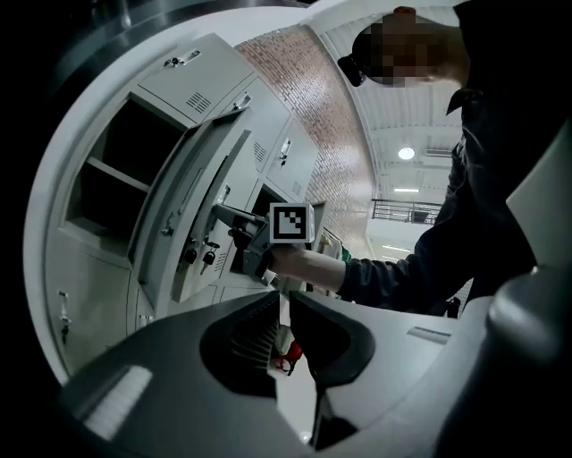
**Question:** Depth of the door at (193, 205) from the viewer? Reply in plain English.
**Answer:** From where the picture was taken, the door at (193, 205) is about 18.1 cm away.

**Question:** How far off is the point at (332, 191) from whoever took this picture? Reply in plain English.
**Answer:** The distance between the lens and the point at (332, 191) is 208.7 cm.

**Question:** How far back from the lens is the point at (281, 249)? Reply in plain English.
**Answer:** From the lens, the point at (281, 249) is about 23.3 cm away.

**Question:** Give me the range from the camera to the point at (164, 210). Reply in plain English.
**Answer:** The point at (164, 210) sits 20.7 cm from the camera.

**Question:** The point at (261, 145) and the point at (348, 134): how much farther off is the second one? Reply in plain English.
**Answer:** Relative to the camera, the point at (348, 134) is deeper than the point at (261, 145) by 200.4 cm.

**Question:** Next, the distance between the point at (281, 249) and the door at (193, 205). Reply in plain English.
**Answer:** The straight-line distance between the point at (281, 249) and the door at (193, 205) is 16.0 cm.

